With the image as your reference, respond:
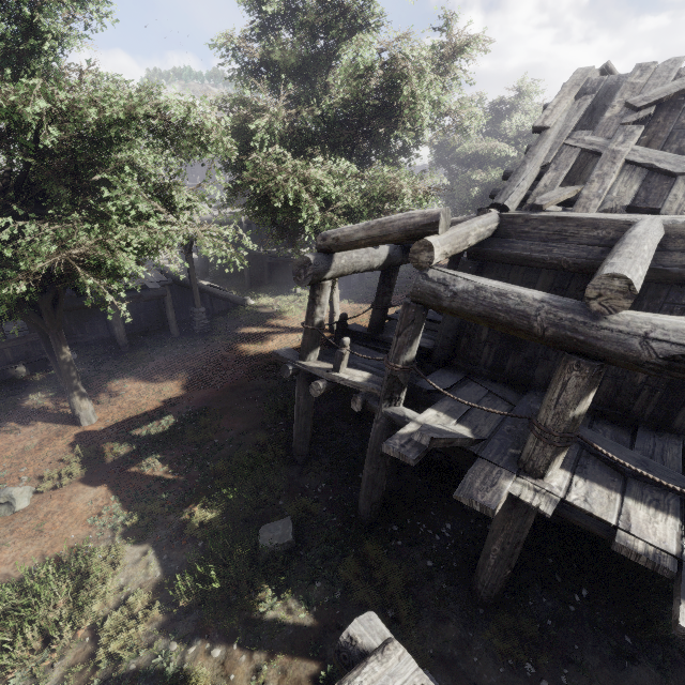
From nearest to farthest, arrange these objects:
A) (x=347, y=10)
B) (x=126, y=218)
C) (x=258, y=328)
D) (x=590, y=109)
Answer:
(x=126, y=218)
(x=590, y=109)
(x=347, y=10)
(x=258, y=328)

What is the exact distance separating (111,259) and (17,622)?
5803 millimetres

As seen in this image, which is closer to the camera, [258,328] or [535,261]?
[535,261]

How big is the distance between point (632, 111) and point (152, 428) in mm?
13600

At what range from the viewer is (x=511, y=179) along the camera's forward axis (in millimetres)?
6707

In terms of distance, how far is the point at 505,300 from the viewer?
415 cm

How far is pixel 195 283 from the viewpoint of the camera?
54.9 feet

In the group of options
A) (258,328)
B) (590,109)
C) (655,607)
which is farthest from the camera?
(258,328)

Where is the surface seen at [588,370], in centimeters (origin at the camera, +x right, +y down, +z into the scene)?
(268, 31, 373)

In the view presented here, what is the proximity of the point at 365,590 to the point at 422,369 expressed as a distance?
161 inches

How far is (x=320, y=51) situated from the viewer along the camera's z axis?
10.6 m

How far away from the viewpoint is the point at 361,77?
9.42 meters

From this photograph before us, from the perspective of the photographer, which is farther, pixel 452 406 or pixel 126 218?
pixel 126 218

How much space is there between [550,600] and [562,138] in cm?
848

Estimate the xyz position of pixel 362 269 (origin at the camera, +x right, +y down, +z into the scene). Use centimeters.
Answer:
(42, -157, 732)

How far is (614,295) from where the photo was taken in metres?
3.44

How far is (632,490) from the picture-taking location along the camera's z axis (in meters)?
4.20

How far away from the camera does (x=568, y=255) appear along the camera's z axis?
5.39 meters

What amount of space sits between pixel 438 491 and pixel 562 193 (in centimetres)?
633

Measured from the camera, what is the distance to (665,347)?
126 inches

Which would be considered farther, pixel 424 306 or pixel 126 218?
pixel 126 218

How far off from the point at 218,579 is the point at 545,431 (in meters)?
5.44

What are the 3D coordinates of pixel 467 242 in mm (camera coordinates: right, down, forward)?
(1927, -1547, 5293)
